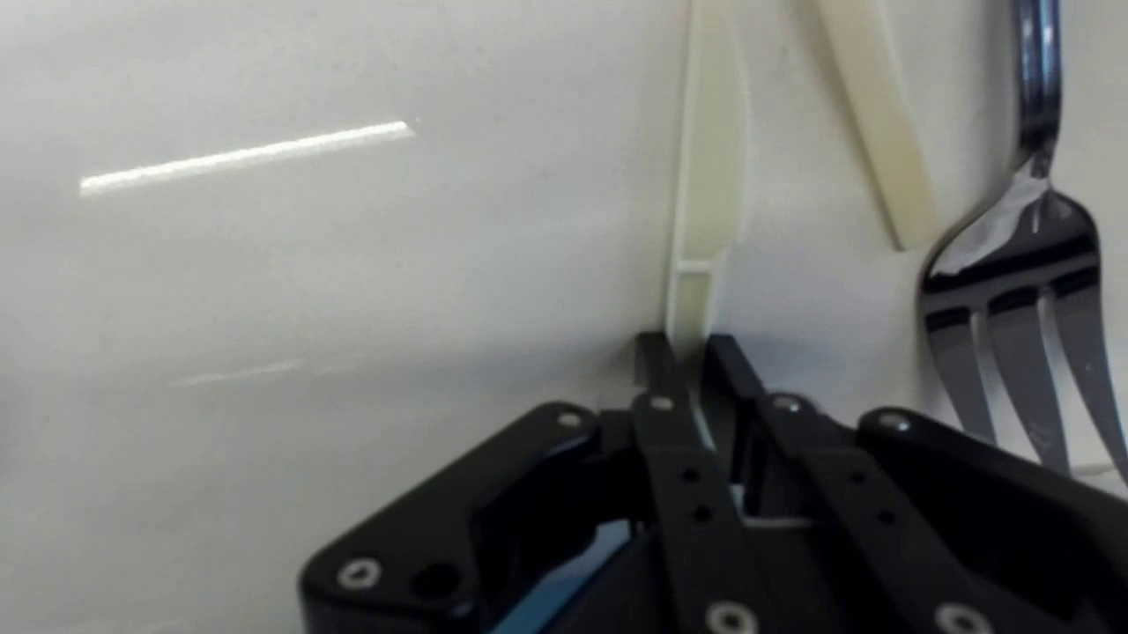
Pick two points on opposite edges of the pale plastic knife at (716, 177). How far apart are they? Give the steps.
Physical size ≈ 1.7 cm
Edges: (677, 174), (745, 180)
Apparent size = sqrt((745 - 677)^2 + (180 - 174)^2) = 68 px
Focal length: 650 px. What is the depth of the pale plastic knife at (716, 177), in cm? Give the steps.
Depth = focal length * physical size / apparent size = 650 * 1.7 / 68 = 16.2 cm
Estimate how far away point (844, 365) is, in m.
0.179
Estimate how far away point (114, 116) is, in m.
0.147
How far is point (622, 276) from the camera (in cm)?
16.6
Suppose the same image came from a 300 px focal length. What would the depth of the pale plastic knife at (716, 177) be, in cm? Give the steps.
Depth = focal length * physical size / apparent size = 300 * 1.7 / 68 = 7.5 cm
